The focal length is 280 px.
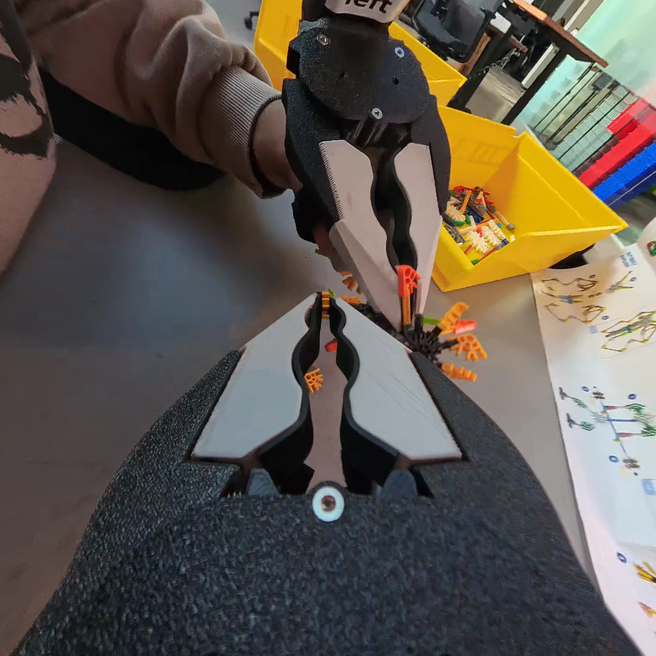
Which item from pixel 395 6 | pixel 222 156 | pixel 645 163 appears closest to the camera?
pixel 395 6

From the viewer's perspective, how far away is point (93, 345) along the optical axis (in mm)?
167

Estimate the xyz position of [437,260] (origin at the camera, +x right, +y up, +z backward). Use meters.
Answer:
(0.117, 0.073, -0.296)

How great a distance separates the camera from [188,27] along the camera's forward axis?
194 mm

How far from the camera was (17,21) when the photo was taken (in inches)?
6.75

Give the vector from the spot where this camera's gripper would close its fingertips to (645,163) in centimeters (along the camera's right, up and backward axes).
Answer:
(377.0, 193.8, -311.4)

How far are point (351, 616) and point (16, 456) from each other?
18.0 cm

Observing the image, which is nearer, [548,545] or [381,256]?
[548,545]

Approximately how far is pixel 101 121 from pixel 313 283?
0.735 feet

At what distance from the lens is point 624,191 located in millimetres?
3492

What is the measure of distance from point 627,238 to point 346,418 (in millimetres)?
4959

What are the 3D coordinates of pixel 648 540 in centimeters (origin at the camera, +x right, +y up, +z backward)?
(25.6, -16.9, -22.0)

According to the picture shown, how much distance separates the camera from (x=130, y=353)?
6.78 inches

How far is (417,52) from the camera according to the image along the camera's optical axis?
0.493m

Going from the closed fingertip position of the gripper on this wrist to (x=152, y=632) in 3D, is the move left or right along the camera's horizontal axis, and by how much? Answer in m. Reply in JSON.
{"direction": "left", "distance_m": 0.024}

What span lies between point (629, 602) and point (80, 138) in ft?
1.831

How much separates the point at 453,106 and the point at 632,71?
88.99 inches

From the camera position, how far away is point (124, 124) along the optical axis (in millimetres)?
241

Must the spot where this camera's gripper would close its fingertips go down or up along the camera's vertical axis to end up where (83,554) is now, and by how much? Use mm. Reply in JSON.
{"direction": "down", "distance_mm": 54}

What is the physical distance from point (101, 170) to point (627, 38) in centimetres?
626.4

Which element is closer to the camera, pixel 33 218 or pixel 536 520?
pixel 536 520

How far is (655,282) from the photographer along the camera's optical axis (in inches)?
12.99

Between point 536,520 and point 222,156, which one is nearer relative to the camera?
point 536,520

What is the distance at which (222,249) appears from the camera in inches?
9.39

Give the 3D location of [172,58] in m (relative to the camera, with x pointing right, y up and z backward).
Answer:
(-0.114, 0.198, -0.202)

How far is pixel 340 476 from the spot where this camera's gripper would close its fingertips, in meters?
0.116

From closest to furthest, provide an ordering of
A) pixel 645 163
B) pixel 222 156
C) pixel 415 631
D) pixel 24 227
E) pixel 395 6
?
pixel 415 631 → pixel 395 6 → pixel 24 227 → pixel 222 156 → pixel 645 163
